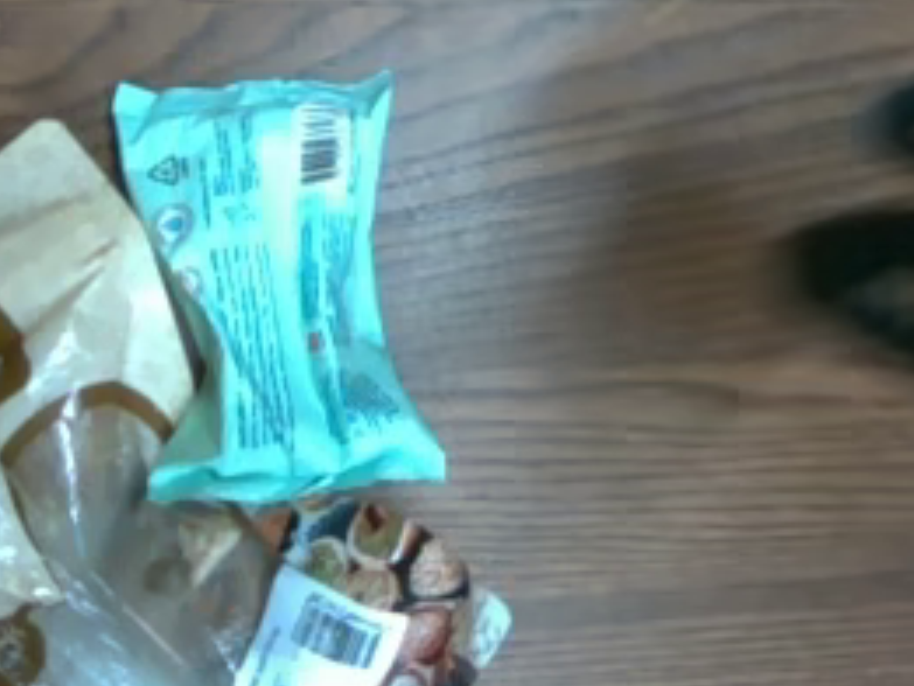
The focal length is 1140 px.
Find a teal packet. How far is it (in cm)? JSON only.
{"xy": [250, 159], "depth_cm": 33.5}
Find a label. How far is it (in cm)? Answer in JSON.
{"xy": [320, 656], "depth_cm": 30.7}
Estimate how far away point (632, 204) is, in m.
0.379
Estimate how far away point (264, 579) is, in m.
0.321
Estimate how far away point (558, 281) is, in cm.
37.3
